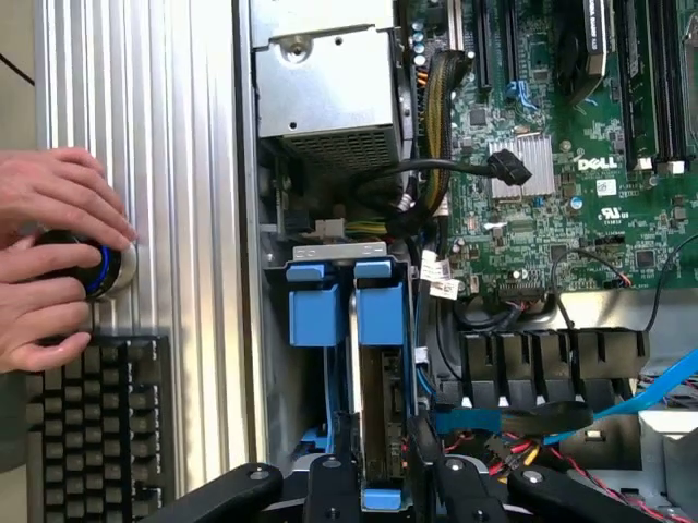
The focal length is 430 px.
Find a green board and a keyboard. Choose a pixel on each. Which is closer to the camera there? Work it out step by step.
Green board: at (646, 207), depth ≈ 30.9 cm
Keyboard: at (100, 452), depth ≈ 35.4 cm
Compare the depths: 30.9 < 35.4
Closer to the camera: green board
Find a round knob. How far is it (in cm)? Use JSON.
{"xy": [105, 278], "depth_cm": 36.9}
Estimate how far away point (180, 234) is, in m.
0.39
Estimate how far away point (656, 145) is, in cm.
27.9
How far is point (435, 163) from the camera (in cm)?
24.2
